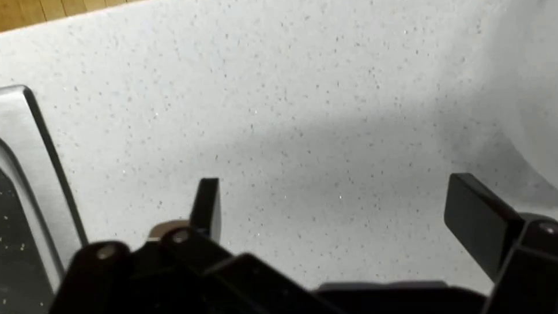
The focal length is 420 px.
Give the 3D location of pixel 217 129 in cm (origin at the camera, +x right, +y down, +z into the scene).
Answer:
(-5.2, -2.3, 34.8)

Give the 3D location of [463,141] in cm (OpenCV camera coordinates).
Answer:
(15.2, -1.3, 35.7)

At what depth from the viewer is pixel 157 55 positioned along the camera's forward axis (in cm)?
33.0

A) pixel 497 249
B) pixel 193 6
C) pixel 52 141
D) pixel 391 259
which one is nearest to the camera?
pixel 497 249

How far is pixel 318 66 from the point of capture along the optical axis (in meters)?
0.336

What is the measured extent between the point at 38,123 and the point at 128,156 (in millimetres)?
79

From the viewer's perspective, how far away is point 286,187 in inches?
14.29

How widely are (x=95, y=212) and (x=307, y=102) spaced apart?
209 mm

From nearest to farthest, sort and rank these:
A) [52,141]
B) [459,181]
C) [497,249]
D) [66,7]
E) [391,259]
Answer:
1. [497,249]
2. [459,181]
3. [52,141]
4. [391,259]
5. [66,7]

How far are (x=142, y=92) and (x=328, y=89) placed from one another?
0.497 ft

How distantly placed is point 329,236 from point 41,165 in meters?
0.258

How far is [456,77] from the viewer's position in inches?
13.50

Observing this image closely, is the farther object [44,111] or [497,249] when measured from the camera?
[44,111]

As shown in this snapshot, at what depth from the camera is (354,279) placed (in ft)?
1.277

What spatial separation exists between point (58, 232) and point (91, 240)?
0.100ft

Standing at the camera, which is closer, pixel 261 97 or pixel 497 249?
pixel 497 249

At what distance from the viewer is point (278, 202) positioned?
1.203 ft

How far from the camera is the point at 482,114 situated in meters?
0.352

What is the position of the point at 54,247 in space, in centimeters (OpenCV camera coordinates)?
(-20.5, 8.3, 37.5)

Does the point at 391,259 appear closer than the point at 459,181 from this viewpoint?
No

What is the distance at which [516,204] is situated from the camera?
37.4 cm

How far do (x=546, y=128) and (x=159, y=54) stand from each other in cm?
31.7

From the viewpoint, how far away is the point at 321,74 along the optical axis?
338mm
